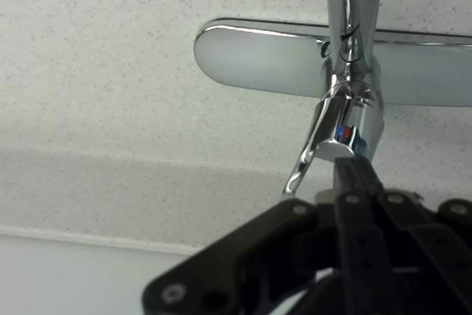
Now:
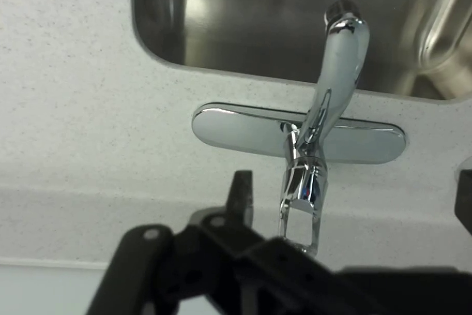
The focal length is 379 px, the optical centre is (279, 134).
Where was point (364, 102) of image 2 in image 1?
[444, 1]
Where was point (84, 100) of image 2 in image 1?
[61, 27]
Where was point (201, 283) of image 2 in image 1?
on the gripper
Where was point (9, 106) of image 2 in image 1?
out of view
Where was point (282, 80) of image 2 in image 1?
out of view
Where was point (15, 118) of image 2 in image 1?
out of view
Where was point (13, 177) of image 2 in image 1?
[15, 135]
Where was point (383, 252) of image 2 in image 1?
out of view
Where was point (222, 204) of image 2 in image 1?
[253, 170]
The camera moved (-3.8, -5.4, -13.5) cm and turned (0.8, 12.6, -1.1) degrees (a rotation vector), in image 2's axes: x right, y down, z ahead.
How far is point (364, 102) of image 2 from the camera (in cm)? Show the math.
In image 1: (444, 1)
Lens distortion: small
Corrected for the turn = (444, 1) rotated by (-0.8, -12.6, 1.1) degrees = (354, 18)
Disparity in y = 18 - 102 = -84 px
Pixels from centre = 18 - 134 = -116 px
Depth = (focal length · move down - pixels from centre · move ahead) / disparity = (379 · (-5.4) - (-116) · (-13.5)) / (-84) = (-2046.6 - 1566) / (-84) = -3612.6 / (-84) = 43.0 cm
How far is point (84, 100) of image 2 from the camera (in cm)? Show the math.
In image 1: (61, 27)
Lens distortion: small
Corrected for the turn = (61, 27) rotated by (-0.8, -12.6, 1.1) degrees = (-64, 9)
Disparity in x = -64 - 84 = -148 px
Pixels from centre = -64 - 279 = -343 px
Depth = (focal length · move right - pixels from centre · move ahead) / disparity = (379 · (-3.8) - (-343) · (-13.5)) / (-148) = (-1440.2 - 4630.5) / (-148) = -6070.7 / (-148) = 41.0 cm
